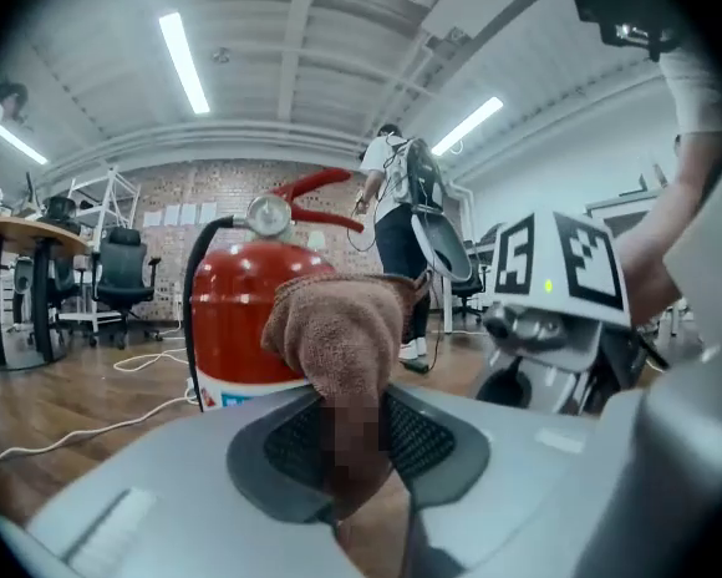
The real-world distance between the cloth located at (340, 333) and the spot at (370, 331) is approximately 15mm.
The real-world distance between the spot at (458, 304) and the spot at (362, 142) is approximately 2800mm.
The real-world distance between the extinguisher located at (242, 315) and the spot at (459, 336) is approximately 1641mm.
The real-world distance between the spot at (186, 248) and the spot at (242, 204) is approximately 913mm.
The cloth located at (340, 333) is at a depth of 87mm.
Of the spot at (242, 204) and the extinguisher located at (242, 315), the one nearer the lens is the extinguisher located at (242, 315).
